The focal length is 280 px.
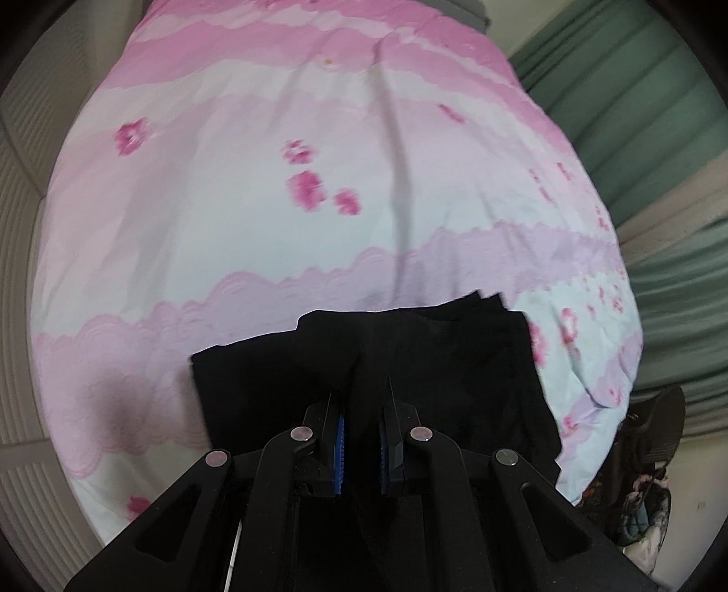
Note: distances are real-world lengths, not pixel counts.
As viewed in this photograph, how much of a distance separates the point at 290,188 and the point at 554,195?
66.1 cm

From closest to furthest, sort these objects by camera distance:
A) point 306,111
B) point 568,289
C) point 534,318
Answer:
point 306,111 < point 534,318 < point 568,289

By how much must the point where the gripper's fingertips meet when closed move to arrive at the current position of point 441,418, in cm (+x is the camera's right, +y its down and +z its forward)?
(7.2, 6.3, 9.9)

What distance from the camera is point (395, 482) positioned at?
64 millimetres

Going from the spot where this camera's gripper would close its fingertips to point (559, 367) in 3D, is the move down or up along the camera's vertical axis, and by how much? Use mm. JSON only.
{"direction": "down", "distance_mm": 70}

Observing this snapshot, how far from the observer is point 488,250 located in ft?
1.266

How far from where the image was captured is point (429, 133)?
1.230ft

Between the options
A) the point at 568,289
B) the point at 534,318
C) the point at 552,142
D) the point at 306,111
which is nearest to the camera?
the point at 306,111

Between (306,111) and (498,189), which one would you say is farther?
(498,189)

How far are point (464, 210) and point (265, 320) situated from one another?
317mm

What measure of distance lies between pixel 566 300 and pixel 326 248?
493 mm

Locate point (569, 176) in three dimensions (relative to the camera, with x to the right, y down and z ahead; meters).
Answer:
(0.719, -0.454, 0.685)

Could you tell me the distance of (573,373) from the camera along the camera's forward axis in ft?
1.441

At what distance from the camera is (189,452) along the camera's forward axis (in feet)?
0.594

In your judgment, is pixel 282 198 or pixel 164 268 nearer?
pixel 164 268

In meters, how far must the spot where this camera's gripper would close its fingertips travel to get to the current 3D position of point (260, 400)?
0.072

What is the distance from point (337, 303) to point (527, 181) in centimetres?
52.0

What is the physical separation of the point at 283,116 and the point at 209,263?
0.221 meters

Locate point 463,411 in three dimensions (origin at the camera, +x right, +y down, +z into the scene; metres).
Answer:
(0.096, 0.095, 0.238)

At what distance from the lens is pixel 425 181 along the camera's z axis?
0.352 meters

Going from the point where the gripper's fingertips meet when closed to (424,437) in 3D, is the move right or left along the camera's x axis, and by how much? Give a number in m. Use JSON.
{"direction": "right", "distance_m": 0.019}

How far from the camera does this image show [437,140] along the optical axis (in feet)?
1.244

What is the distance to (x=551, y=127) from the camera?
786 mm

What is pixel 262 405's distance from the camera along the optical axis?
15.9 centimetres

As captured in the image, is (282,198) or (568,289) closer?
(282,198)

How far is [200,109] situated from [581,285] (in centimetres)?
81.2

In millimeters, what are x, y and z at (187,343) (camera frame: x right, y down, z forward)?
(-143, 28, 200)
